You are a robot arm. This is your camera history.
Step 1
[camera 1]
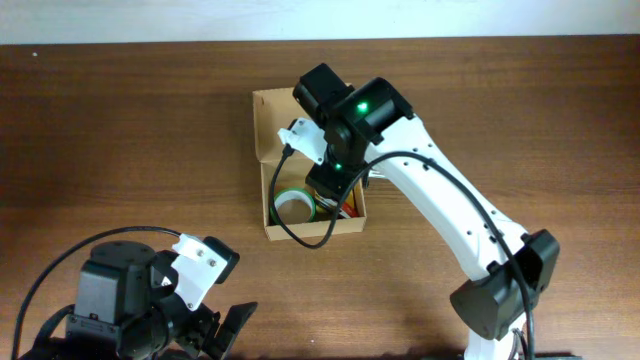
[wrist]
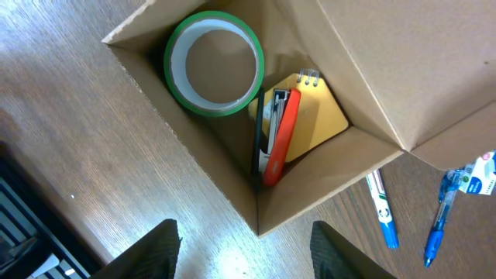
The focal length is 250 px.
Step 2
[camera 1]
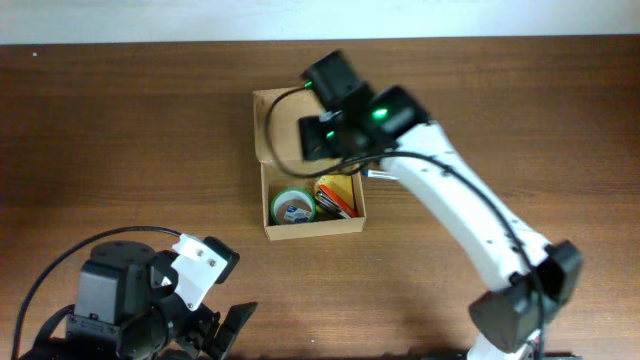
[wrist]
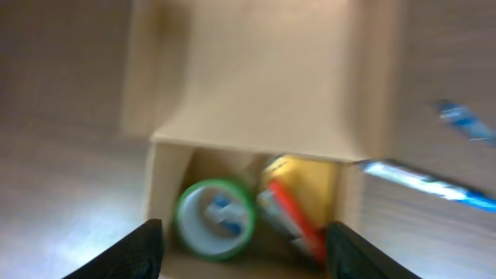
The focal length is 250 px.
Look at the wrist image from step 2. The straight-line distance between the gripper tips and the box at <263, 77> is 0.15 m.
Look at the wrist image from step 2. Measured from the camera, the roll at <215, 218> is 0.32 m away.
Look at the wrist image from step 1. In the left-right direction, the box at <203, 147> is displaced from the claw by 0.04 m left.
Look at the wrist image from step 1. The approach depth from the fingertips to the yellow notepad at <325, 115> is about 0.18 m.
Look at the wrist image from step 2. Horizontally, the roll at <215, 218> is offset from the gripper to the left.
